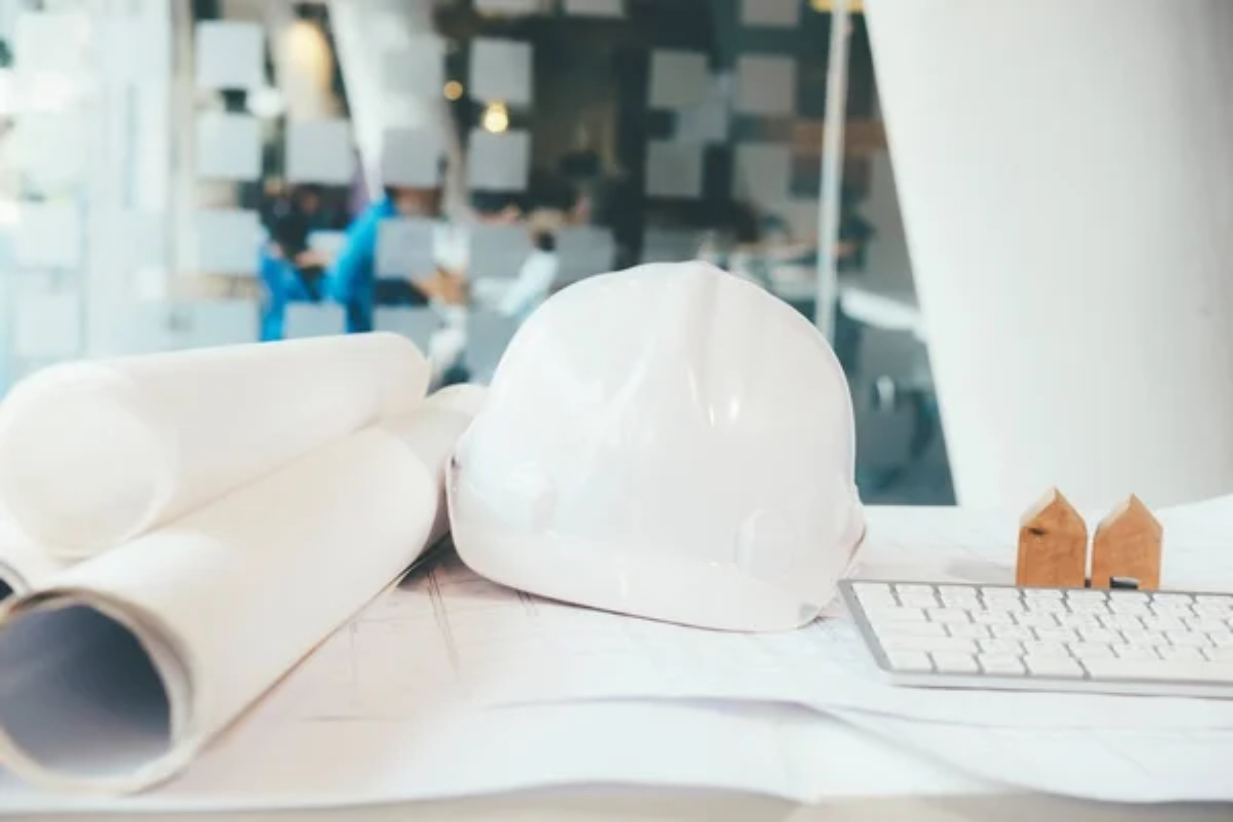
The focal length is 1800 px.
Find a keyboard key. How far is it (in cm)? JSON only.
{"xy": [929, 644], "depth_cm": 98.1}
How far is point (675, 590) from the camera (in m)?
1.011
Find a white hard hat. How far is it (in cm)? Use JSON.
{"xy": [662, 455], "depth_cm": 100.9}
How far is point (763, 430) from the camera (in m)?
1.012
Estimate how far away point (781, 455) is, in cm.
101.1
